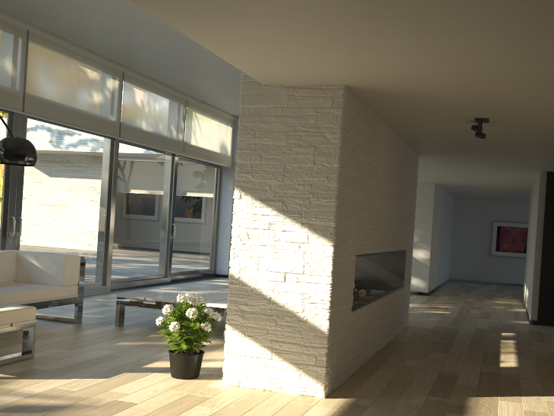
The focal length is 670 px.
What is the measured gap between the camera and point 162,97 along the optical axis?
1018cm

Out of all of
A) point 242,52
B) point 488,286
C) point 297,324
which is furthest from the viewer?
point 488,286

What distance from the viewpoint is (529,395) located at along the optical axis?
14.8 feet

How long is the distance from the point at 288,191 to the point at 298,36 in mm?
1296

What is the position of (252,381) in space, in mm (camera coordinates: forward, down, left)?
(4304, 1116, 158)

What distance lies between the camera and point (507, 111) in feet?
15.3

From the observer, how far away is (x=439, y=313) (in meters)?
8.97

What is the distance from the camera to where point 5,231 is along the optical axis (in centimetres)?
726

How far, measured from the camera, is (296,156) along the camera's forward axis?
4.27m

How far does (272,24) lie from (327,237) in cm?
156

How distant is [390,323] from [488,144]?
6.41 ft

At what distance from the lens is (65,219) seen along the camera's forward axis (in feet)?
27.1

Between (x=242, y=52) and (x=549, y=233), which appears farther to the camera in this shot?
(x=549, y=233)

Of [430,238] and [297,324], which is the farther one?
[430,238]

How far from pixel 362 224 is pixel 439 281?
8.94 meters

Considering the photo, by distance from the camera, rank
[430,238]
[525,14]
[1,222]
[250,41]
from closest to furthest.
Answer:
[525,14] < [250,41] < [1,222] < [430,238]

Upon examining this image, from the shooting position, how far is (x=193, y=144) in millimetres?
11226

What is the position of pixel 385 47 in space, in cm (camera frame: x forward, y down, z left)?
(327, -78, -53)

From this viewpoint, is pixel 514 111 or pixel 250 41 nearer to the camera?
pixel 250 41

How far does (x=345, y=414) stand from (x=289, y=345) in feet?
1.98

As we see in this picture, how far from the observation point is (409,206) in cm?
717

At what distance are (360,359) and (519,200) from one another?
10.8m

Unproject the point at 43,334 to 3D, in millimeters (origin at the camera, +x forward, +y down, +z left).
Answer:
(5800, 1082, 1993)
